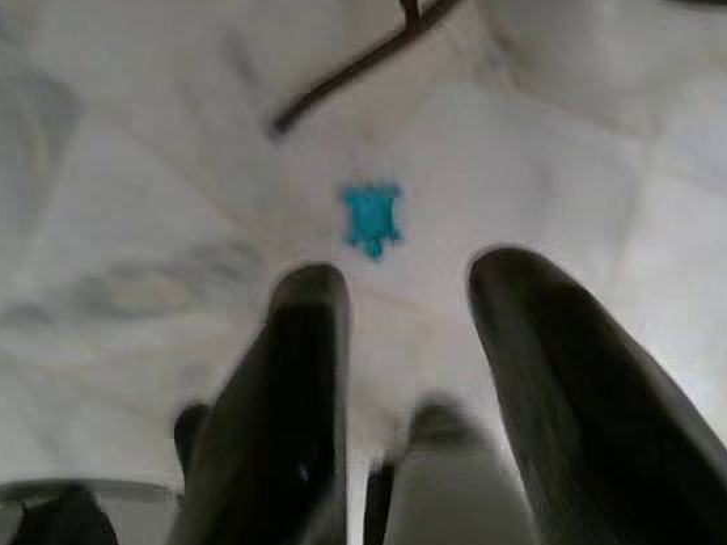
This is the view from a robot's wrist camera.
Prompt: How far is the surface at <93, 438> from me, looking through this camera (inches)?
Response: ~26.1 inches

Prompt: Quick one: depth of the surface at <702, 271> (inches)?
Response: ~23.8 inches

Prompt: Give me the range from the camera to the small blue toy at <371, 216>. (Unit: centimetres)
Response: ~62.4 centimetres

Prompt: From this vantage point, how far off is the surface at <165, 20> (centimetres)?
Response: ~78.7 centimetres

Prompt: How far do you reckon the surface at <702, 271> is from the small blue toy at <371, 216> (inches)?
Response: ~15.1 inches

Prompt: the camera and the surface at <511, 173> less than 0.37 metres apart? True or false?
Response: false

